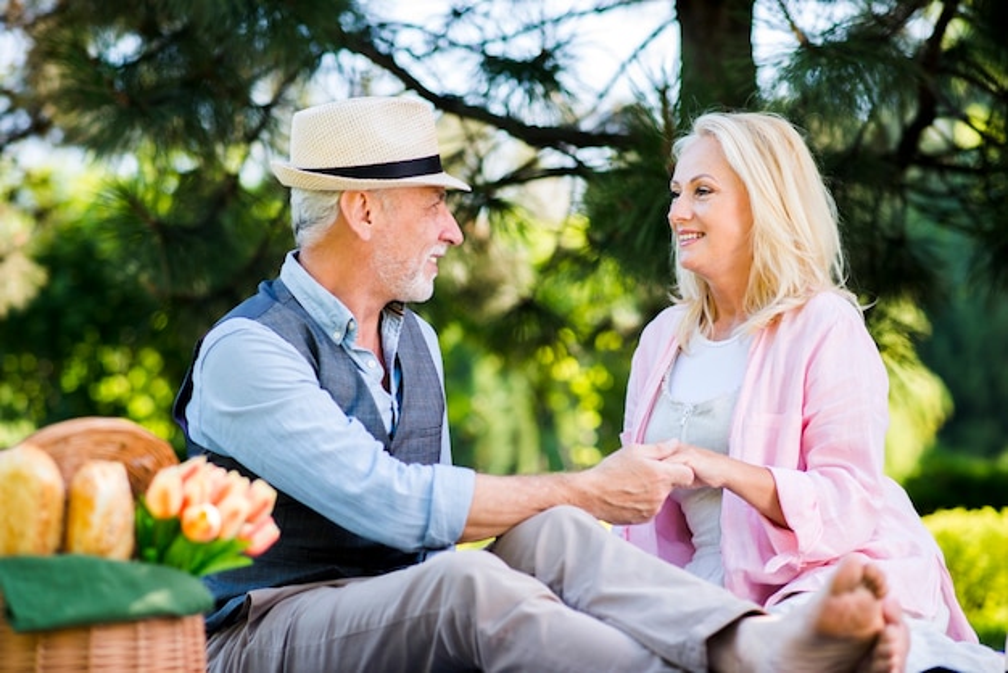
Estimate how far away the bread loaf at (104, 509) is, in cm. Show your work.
Edge pixels: (100, 459), (100, 557)
Actual size ≈ 13.2 cm
Size in the image = 557 - 459 = 98 px
Focal length ≈ 1450 px
Distance from the camera = focal length * actual size / size in the image = 1450 * 13.2 / 98 = 195.3 cm
